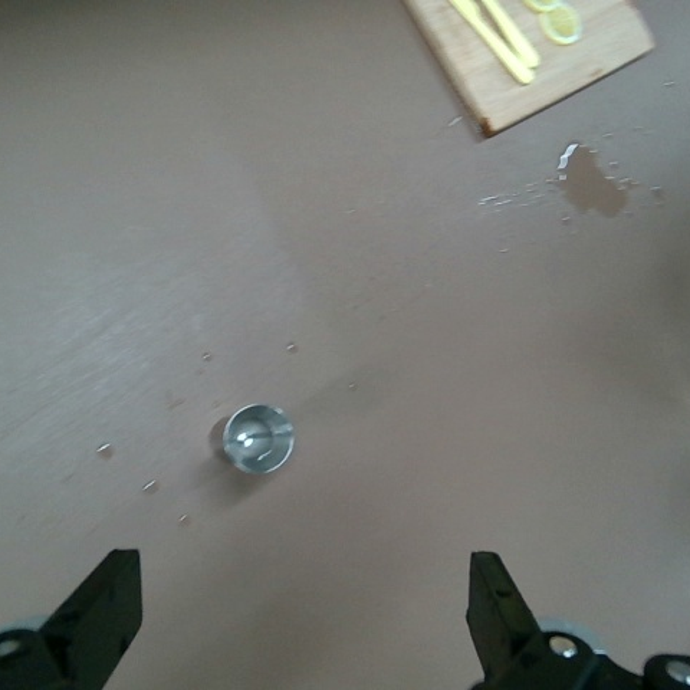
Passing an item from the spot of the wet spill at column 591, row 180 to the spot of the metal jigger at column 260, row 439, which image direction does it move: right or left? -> left
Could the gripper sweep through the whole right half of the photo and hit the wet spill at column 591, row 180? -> yes
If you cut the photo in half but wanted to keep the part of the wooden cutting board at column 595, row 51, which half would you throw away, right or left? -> left
